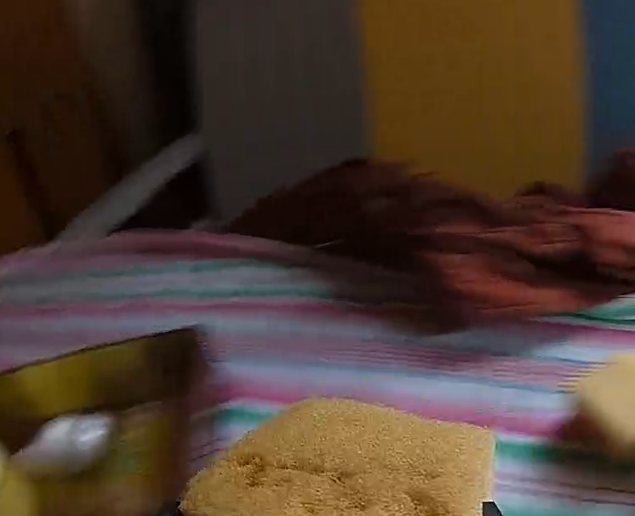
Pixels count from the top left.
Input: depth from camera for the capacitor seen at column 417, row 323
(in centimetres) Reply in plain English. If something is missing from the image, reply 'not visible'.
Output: not visible
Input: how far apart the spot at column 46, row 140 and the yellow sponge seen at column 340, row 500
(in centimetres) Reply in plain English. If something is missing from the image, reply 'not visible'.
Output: The vector from the spot at column 46, row 140 to the yellow sponge seen at column 340, row 500 has a length of 142.8 centimetres.
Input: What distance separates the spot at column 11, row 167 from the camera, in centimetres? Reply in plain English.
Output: Relative to the camera, the spot at column 11, row 167 sits at a depth of 115.7 centimetres.
